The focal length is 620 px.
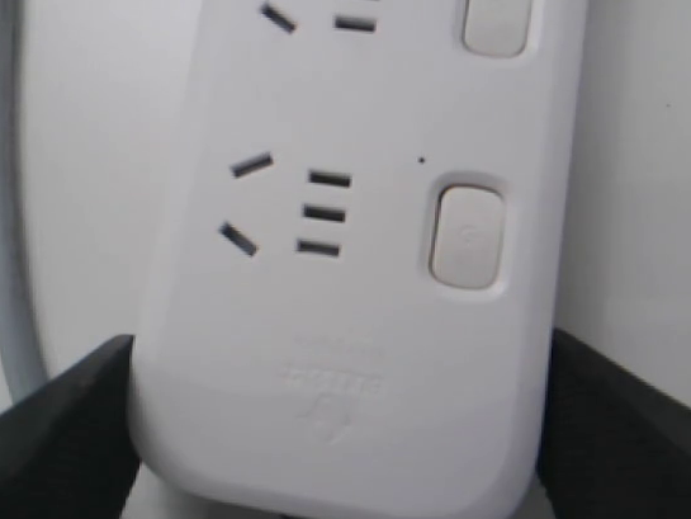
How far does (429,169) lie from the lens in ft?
0.345

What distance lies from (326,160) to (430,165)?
1.8cm

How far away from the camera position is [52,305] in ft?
0.472

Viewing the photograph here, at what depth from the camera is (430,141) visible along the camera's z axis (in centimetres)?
10.6

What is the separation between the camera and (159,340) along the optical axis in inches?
4.07

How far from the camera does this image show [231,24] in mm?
110

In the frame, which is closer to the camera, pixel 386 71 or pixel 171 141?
pixel 386 71

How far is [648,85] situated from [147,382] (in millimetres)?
122

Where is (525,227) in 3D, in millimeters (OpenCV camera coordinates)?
(30, -5, 104)

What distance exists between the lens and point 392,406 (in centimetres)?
10.1

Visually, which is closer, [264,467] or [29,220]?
[264,467]

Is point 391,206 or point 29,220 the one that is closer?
point 391,206

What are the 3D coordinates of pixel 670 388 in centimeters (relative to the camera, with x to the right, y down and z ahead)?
(6.7, 2.7, 13.4)

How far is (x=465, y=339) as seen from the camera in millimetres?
102

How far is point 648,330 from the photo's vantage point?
136 millimetres

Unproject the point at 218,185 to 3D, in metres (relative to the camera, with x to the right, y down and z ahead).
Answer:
(-0.022, -0.013, 0.106)

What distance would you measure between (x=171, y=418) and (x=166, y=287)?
21 mm

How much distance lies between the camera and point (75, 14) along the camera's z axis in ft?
0.497

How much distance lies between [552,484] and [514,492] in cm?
1.7

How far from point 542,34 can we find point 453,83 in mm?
18

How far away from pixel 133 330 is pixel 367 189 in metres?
0.070
